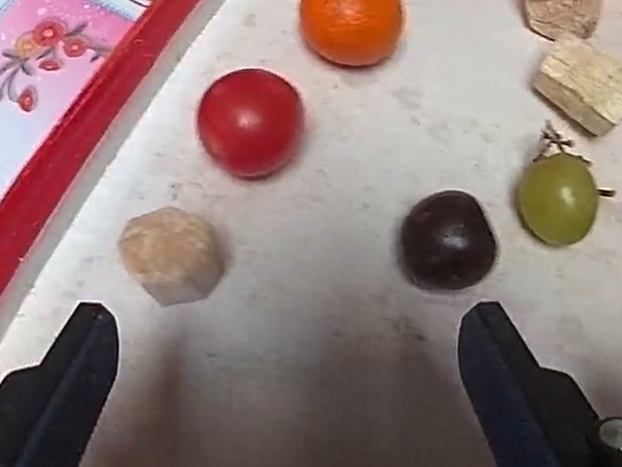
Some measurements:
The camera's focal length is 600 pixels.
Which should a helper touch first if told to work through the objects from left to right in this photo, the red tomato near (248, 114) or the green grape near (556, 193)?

The red tomato.

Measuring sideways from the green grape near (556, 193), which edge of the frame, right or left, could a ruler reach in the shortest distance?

Right.

